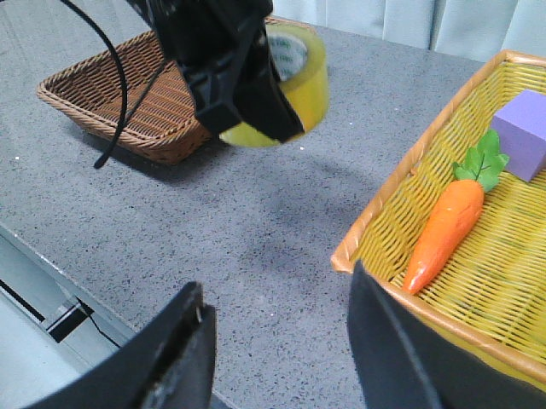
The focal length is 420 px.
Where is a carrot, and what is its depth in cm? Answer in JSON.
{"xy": [444, 225], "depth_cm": 37.5}
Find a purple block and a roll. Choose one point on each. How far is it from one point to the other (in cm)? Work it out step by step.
Purple block: pixel (520, 131), depth ~ 41.6 cm
Roll: pixel (286, 81), depth ~ 32.1 cm
Difference in the image plane ~ 23.5 cm
Depth difference = 41.6 - 32.1 = 9.5 cm
Straight-line distance = sqrt(difference in the image plane**2 + depth difference**2) = sqrt(23.5**2 + 9.5**2) = 25.3 cm
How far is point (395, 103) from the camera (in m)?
0.598
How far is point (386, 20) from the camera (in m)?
0.723
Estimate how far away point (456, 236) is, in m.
0.373
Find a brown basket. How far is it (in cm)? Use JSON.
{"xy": [133, 97], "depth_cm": 62.4}
